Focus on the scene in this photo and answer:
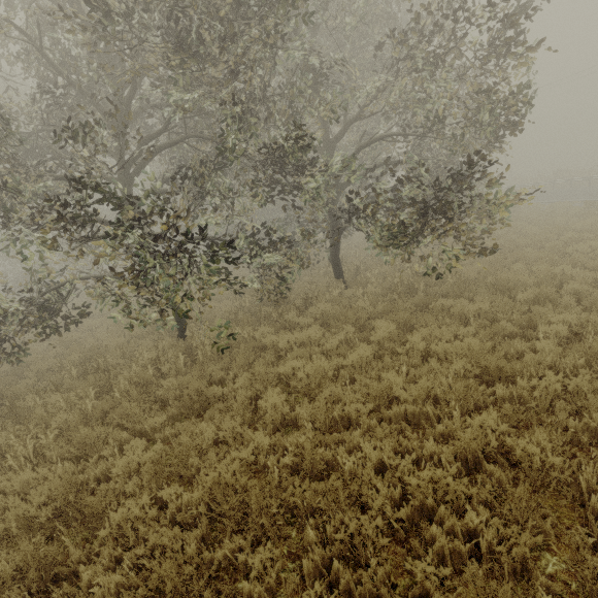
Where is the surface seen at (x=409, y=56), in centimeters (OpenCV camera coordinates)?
(291, -633, 878)

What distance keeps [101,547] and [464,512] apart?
4.20 m

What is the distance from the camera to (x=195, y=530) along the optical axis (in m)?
3.76

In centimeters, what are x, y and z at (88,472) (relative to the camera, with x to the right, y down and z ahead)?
(-327, 271, 512)

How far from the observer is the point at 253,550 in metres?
3.72

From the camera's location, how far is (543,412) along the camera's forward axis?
15.8 feet

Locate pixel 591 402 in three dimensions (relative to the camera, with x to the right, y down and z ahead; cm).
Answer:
(390, 139, 427)

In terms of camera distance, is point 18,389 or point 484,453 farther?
point 18,389

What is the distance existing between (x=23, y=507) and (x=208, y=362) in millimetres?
4360

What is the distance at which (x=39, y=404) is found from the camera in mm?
7074

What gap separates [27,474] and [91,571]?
8.20 feet

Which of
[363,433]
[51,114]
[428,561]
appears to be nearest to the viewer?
[428,561]

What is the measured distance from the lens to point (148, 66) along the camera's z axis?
5.86 metres

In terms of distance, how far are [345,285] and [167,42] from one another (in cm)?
840

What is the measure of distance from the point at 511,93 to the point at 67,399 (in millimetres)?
12436

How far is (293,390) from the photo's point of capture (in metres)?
6.73

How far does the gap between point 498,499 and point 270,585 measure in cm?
249

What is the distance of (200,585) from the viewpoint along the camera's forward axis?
3106 mm

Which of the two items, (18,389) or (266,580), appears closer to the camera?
(266,580)

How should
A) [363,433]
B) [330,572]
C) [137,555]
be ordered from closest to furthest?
[330,572], [137,555], [363,433]

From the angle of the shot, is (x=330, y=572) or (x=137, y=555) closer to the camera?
(x=330, y=572)

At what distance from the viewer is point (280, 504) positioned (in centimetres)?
403

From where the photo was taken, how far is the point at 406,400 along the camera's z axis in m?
5.81
